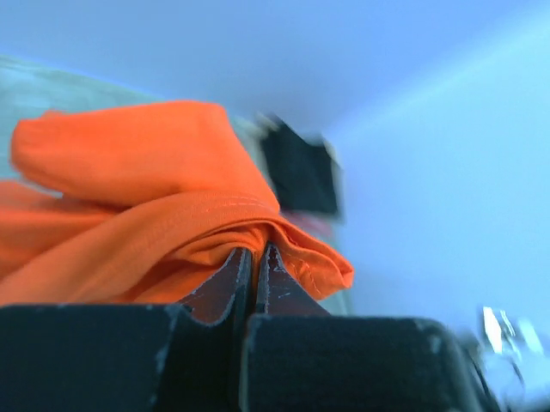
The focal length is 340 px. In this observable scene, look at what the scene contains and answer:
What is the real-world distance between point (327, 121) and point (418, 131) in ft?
0.772

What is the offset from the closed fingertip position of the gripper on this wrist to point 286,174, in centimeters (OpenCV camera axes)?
(3.1, -8.3, 50.4)

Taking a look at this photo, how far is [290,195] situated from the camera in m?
0.655

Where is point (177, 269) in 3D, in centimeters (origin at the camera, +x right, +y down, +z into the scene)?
(-3.9, 2.5, 13.7)

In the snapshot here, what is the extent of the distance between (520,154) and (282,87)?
1.532ft

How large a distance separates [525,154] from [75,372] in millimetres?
742

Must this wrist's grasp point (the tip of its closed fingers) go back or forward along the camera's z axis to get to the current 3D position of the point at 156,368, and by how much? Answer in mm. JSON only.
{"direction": "back", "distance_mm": 115}

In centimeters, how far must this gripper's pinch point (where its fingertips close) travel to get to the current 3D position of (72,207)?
9.3

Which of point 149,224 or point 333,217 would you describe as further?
point 333,217

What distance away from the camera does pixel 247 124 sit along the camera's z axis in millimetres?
692

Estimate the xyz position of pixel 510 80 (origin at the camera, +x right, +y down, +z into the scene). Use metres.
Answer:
(0.435, -0.236, 0.613)

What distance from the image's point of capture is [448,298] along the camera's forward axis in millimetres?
690

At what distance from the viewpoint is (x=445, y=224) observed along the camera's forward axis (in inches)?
27.38

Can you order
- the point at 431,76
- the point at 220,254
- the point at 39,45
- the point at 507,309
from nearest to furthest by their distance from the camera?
the point at 220,254 → the point at 39,45 → the point at 507,309 → the point at 431,76

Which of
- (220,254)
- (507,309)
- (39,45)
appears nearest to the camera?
(220,254)

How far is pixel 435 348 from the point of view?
3.1cm

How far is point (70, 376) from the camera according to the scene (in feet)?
0.098

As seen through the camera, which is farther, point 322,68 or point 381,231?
point 381,231

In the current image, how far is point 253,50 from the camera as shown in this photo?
0.581 meters

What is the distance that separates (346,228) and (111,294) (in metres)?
0.784

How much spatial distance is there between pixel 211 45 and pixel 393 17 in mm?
307

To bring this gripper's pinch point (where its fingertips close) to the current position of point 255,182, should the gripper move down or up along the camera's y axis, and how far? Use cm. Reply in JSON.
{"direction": "up", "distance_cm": 3.0}

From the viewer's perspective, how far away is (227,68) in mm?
615

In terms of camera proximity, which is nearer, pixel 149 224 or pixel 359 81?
pixel 149 224

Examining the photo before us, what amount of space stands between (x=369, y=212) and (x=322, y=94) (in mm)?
303

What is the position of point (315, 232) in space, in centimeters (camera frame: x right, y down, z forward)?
(10.3, 5.9, 82.6)

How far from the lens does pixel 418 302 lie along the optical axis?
734 mm
